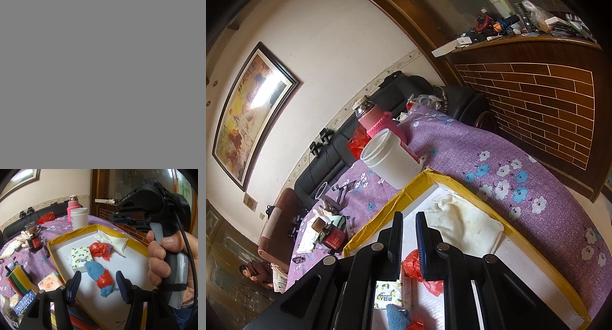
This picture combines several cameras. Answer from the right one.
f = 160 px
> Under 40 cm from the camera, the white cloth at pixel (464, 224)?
Yes.
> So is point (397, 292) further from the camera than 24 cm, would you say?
No.
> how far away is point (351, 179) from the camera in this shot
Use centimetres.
55.8 cm.
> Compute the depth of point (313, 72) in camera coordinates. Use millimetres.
1124 mm.
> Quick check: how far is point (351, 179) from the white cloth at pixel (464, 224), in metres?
0.465 m.
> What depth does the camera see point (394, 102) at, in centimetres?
131.6 cm.
